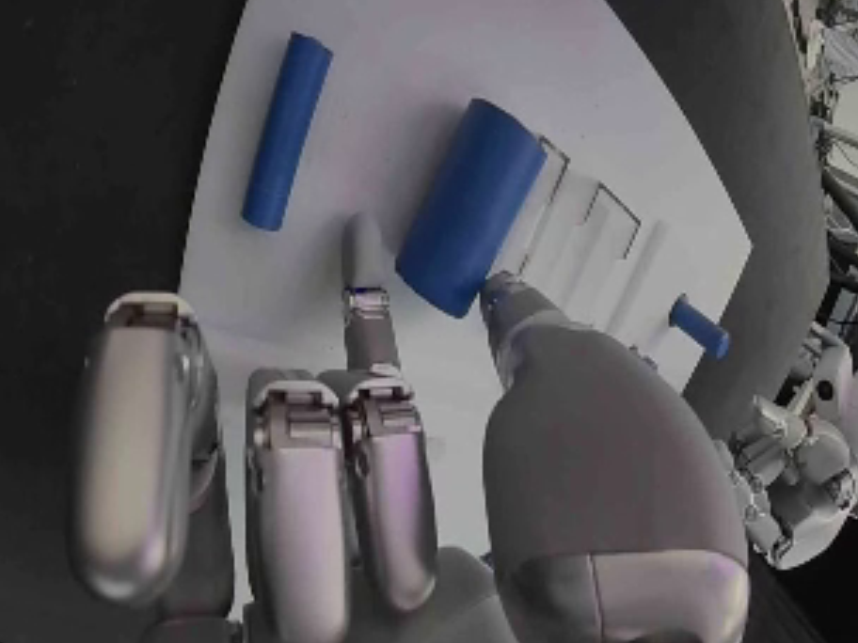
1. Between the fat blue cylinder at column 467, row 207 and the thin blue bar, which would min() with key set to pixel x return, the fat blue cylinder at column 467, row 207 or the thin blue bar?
the thin blue bar
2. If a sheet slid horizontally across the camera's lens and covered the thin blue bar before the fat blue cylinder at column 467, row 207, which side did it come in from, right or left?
left
